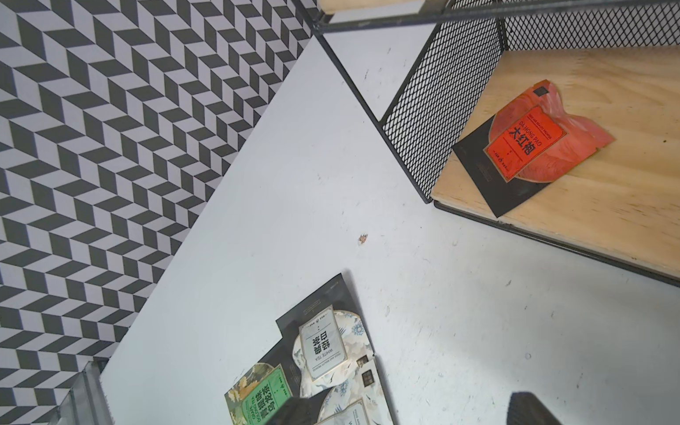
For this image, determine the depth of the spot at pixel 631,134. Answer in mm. 184 mm.
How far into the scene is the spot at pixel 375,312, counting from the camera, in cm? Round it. 24 cm.
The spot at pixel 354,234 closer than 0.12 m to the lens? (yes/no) No.
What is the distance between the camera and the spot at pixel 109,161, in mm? 490 mm.
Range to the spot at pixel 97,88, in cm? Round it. 47 cm.
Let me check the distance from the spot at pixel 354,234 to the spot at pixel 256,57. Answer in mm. 433 mm.
